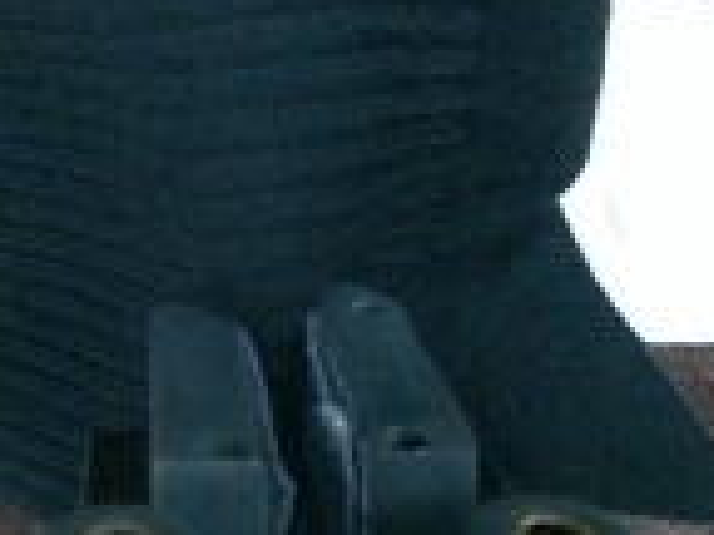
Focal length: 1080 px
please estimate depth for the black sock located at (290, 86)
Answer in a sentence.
That's 120 mm.
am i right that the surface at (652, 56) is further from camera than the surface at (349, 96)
Yes
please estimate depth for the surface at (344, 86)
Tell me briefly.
122 mm or so.
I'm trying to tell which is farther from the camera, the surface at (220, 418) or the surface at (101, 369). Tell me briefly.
The surface at (101, 369), by depth.
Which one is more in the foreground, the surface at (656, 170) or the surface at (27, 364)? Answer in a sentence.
That's the surface at (27, 364).
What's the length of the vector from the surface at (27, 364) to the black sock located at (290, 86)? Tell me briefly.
Roughly 53 mm.
